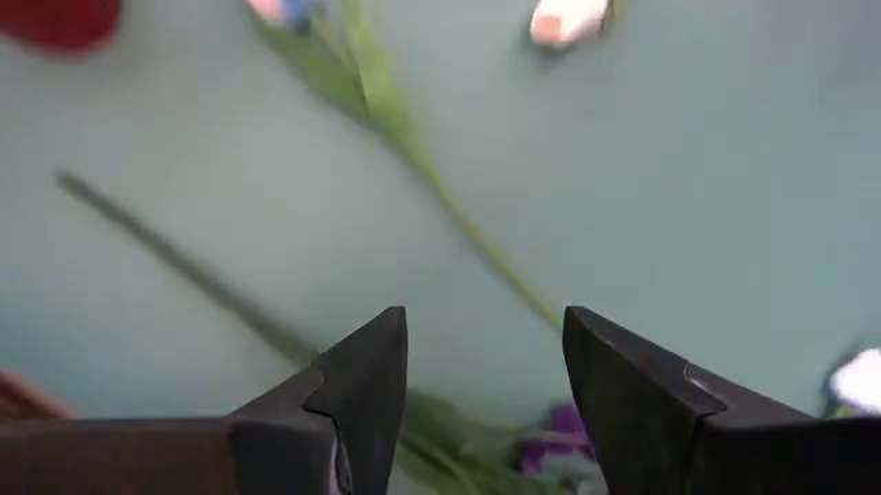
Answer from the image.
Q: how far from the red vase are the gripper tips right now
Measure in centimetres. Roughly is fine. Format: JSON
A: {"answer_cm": 21}
